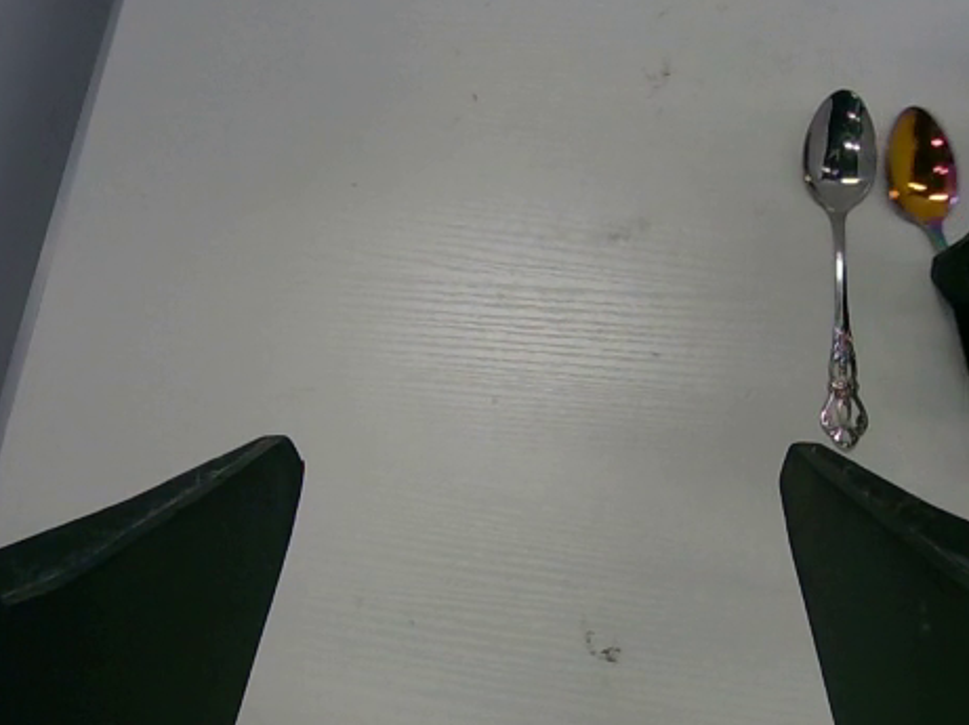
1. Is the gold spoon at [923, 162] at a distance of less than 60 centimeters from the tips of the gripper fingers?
yes
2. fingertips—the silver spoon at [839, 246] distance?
Close to 272 millimeters.
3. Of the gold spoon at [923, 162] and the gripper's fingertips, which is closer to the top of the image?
The gold spoon at [923, 162] is closer to the top edge than the gripper's fingertips.
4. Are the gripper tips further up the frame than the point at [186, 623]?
Yes.
